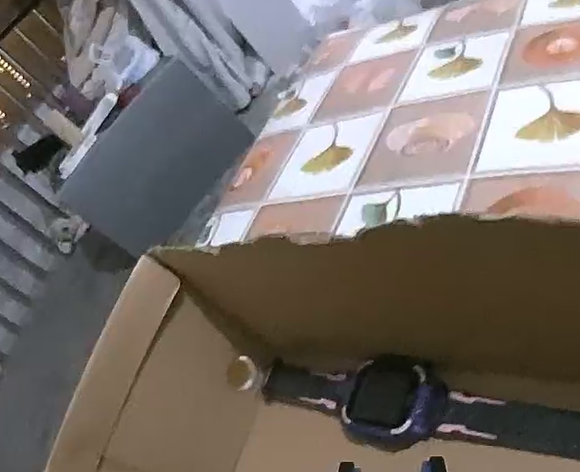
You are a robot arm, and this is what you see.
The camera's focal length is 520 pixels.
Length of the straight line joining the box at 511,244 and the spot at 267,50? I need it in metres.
1.92
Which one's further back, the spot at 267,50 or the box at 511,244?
spot at 267,50
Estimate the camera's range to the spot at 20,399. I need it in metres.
1.89
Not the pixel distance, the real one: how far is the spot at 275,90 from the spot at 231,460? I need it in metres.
1.75
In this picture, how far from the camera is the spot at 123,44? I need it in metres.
1.69
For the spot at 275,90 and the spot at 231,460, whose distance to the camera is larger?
spot at 275,90
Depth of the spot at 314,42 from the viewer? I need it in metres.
1.70
